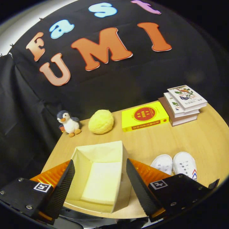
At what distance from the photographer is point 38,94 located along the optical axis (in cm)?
92.7

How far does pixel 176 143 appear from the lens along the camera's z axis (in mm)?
400

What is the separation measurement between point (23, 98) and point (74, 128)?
0.77m

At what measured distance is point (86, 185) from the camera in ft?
1.14

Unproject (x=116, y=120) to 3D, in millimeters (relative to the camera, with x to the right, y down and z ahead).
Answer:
(17, 47, 733)

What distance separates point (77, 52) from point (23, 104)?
85.3 centimetres

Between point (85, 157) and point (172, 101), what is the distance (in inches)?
22.74

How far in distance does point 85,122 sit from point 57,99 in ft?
1.47

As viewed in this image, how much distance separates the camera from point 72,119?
72.7 centimetres

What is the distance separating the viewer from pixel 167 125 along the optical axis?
20.35 inches

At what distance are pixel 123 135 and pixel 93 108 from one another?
1.684 ft

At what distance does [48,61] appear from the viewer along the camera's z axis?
697 mm

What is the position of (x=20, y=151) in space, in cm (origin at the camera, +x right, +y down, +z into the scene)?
(-90.8, 41.7, 64.5)

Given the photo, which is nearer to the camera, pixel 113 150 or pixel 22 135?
pixel 113 150

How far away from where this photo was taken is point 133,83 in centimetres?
76.4

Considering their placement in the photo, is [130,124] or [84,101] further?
[84,101]

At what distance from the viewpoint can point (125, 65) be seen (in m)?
0.69

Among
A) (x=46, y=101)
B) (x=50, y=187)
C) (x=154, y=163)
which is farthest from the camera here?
(x=46, y=101)

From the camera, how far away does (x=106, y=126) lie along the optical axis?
602mm

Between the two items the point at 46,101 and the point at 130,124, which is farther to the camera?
the point at 46,101

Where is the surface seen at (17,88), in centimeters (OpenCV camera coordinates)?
(-107.1, -36.8, 75.3)

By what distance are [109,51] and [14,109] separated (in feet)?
3.57

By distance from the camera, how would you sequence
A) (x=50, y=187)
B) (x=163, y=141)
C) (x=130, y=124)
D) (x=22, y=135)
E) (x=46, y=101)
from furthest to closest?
1. (x=46, y=101)
2. (x=22, y=135)
3. (x=130, y=124)
4. (x=163, y=141)
5. (x=50, y=187)
